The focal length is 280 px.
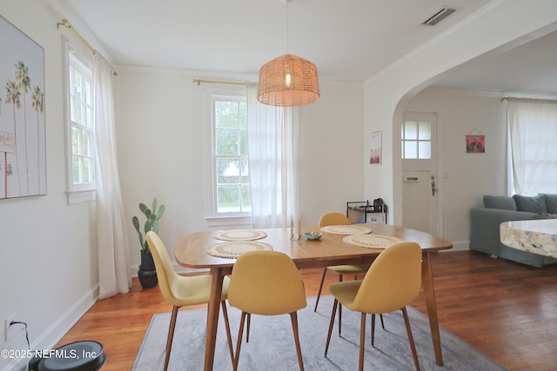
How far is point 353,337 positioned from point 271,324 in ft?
2.18

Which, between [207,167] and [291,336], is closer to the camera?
[291,336]

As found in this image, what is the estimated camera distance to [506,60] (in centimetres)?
327

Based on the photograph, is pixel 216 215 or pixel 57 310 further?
pixel 216 215

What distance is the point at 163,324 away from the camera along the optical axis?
2.31m

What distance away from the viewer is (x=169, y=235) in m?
3.57

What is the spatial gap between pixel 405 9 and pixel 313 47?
95 centimetres

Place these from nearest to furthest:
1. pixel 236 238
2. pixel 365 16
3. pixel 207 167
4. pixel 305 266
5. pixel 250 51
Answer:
1. pixel 305 266
2. pixel 236 238
3. pixel 365 16
4. pixel 250 51
5. pixel 207 167

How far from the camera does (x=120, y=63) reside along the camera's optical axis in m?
3.34

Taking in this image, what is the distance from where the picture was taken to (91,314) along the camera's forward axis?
8.21 feet

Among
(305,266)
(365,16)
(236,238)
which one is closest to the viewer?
(305,266)

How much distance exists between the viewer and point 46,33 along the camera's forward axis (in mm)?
2025

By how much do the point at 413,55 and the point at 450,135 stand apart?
195cm

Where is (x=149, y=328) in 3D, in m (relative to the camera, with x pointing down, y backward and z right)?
(1.16, -2.24, -1.05)

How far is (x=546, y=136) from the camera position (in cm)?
470

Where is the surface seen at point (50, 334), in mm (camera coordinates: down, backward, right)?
(1072, -1979, -1637)

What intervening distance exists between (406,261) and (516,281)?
277cm

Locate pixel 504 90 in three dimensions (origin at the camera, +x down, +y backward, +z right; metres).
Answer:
(-1.55, -4.52, 3.70)

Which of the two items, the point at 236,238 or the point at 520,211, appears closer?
the point at 236,238

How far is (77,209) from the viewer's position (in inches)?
96.3

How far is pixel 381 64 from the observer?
11.3ft

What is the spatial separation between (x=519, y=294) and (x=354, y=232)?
2082 millimetres

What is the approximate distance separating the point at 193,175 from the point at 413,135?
3.37 metres
